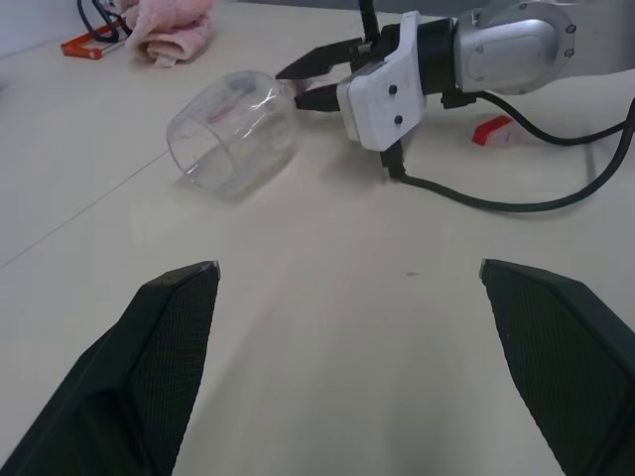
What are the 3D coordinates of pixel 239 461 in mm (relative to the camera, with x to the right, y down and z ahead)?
(-32, 88, 154)

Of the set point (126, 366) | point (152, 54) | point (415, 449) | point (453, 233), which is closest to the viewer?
point (126, 366)

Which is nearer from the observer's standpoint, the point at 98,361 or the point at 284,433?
the point at 98,361

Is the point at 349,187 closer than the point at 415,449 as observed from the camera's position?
No

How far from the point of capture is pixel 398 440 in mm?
158

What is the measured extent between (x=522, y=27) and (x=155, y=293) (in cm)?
25.5

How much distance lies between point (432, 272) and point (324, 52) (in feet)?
0.664

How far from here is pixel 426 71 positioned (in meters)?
0.258

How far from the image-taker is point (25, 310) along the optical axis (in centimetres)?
21.9

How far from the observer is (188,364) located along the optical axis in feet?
0.260

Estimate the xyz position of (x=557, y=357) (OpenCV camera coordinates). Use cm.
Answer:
(4.4, 2.2, 7.3)

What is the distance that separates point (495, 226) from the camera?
24.5 centimetres

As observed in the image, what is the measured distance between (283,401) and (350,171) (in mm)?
183

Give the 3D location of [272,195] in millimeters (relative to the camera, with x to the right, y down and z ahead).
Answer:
(-35, -32, 287)

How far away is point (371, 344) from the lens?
191mm

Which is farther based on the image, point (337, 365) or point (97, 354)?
point (337, 365)

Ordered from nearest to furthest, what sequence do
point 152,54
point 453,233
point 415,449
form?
1. point 415,449
2. point 453,233
3. point 152,54

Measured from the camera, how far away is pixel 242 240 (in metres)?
0.254

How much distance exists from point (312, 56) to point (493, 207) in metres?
0.189

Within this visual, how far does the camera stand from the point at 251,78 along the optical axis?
29.8 cm

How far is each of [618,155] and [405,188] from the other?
0.141 m

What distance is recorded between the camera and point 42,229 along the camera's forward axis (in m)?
0.273

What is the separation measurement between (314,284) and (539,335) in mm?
151
